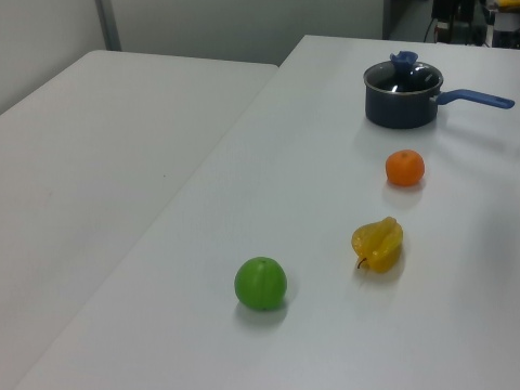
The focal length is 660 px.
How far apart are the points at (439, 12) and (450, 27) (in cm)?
3.3
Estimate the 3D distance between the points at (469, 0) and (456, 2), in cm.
9.0
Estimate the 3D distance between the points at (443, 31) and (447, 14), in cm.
4.0
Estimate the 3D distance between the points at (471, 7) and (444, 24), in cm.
10.0
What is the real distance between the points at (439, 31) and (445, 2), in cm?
5.6
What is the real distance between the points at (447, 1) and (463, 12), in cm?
13.0
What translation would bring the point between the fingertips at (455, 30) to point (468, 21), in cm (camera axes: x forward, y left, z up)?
2.4, -2.8, 2.3
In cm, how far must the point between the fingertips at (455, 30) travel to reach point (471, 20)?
4.4
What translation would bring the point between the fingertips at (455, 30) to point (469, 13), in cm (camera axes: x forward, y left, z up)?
1.6, -2.7, 3.3
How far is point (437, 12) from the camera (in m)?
0.99
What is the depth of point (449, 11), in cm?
97.8
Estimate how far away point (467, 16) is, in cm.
108.5
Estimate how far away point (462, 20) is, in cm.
109.4
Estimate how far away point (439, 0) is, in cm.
97.6
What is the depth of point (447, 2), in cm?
97.0
